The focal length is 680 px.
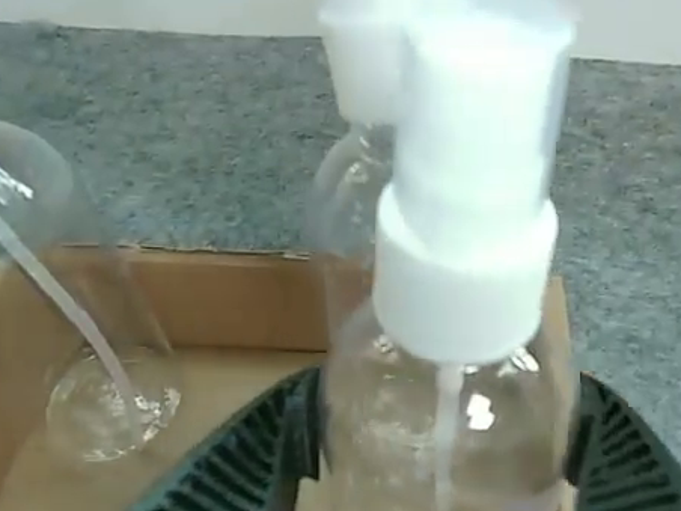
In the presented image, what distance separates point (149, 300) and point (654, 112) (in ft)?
0.667

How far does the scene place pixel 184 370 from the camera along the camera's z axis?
0.211m

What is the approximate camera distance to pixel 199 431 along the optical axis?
19.8cm

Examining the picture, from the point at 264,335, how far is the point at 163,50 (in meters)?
0.175

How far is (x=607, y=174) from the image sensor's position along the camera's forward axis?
24.5 centimetres

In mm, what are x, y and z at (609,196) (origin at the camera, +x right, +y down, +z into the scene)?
(97, -21, 239)

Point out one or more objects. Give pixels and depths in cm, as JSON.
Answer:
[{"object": "held bottle", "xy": [454, 398], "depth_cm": 9.0}]

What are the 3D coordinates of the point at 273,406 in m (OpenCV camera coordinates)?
(-0.010, 0.023, 0.106)

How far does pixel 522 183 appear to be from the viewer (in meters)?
0.070

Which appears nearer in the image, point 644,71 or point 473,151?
point 473,151

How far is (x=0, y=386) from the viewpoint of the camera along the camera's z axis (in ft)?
0.620

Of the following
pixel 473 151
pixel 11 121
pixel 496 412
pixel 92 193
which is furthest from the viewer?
pixel 11 121

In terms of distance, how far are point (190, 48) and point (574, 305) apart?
0.692 ft

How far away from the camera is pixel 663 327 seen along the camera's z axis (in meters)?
0.203

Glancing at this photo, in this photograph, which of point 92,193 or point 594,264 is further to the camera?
point 92,193

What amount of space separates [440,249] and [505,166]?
0.012m

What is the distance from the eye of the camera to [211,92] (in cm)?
29.9

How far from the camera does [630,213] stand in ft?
0.763
